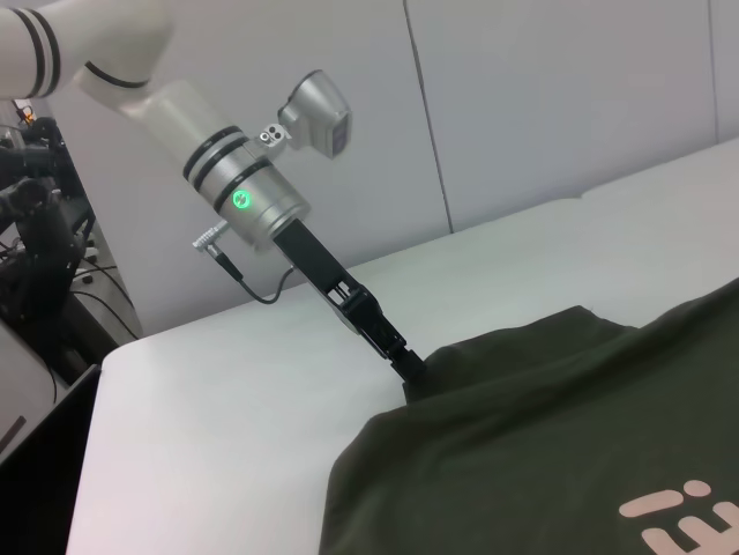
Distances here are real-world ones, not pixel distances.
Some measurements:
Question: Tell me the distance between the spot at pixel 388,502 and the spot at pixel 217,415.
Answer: around 22.2 cm

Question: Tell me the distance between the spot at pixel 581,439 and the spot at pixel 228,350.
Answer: around 39.5 cm

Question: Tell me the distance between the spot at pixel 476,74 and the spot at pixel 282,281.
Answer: around 34.4 cm

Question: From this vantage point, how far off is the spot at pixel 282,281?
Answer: around 86.3 cm

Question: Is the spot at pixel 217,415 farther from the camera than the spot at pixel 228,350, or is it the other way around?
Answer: the spot at pixel 228,350

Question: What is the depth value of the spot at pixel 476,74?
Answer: around 84.7 cm

